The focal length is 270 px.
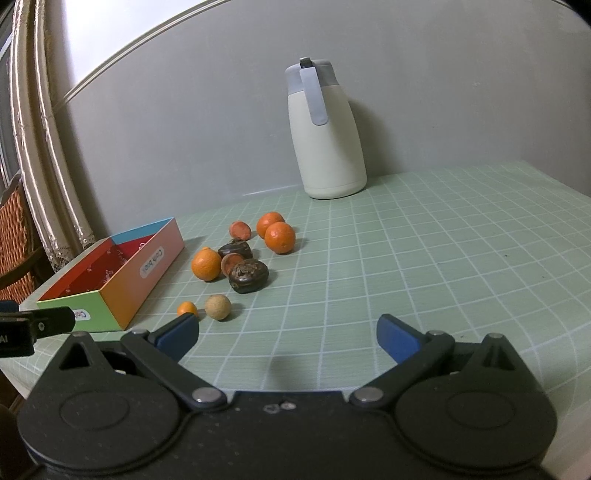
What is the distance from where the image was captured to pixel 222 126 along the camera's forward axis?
603 millimetres

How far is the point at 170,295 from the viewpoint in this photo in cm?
32.6

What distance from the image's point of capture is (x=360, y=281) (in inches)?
10.11

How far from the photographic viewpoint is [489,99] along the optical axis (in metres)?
0.44

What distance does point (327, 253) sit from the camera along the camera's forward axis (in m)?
0.32

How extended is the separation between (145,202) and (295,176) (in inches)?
18.04

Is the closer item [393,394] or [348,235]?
[393,394]

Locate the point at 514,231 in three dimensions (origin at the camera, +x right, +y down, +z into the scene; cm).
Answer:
(26.8, -2.4, 24.5)

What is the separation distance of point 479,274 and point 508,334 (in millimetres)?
80

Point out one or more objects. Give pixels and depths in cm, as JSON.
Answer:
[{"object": "colourful open box", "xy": [121, 295], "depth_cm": 28.0}, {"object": "cream thermos jug", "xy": [324, 128], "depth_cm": 43.9}, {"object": "tan round fruit", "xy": [218, 307], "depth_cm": 24.4}]

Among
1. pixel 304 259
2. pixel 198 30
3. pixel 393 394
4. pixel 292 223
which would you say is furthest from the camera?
pixel 198 30

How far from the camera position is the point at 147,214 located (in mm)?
755

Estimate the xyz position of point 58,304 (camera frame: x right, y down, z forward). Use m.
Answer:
(-0.293, 0.068, 0.253)

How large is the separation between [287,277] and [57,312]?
227mm

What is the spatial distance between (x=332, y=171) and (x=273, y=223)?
0.18 metres

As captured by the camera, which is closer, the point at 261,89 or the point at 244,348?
the point at 244,348

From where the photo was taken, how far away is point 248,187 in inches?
26.05

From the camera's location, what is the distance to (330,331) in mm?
206
